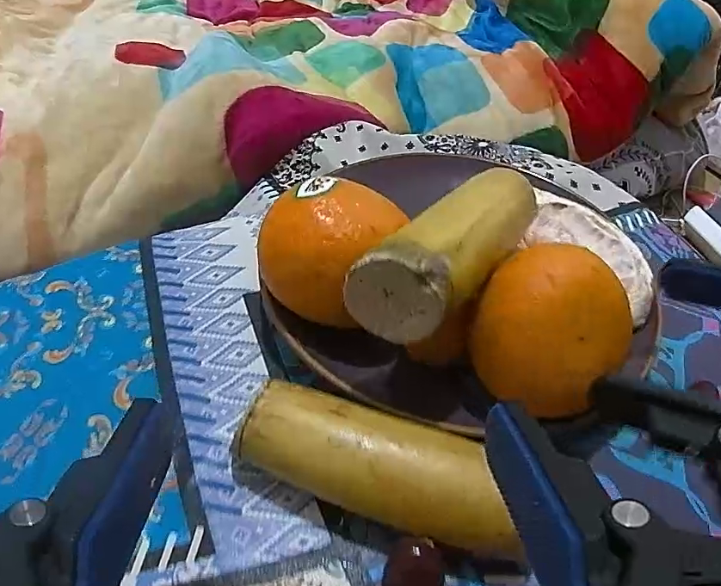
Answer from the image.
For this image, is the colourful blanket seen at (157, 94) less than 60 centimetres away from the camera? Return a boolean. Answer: true
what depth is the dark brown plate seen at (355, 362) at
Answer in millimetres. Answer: Approximately 209 millimetres.
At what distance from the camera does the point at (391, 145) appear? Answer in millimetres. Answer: 410 millimetres or so.
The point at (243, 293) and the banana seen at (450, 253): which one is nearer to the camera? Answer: It looks like the banana seen at (450, 253) is nearer.
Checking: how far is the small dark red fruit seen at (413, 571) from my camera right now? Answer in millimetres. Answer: Estimated at 149 millimetres.
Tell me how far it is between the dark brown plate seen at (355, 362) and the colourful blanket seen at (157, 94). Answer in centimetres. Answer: About 38.6 centimetres, straight-line.
